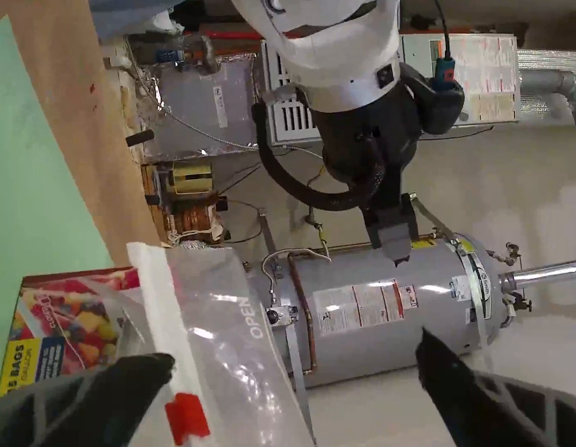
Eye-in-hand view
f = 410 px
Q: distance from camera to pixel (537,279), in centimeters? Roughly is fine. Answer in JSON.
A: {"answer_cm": 206}
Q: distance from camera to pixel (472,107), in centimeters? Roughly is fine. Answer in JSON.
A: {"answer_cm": 153}
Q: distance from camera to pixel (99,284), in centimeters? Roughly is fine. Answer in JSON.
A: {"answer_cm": 18}
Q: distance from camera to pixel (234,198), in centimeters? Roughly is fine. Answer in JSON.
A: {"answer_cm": 215}
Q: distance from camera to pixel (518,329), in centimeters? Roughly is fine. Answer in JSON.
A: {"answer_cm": 229}
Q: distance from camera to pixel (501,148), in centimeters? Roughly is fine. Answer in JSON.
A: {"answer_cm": 242}
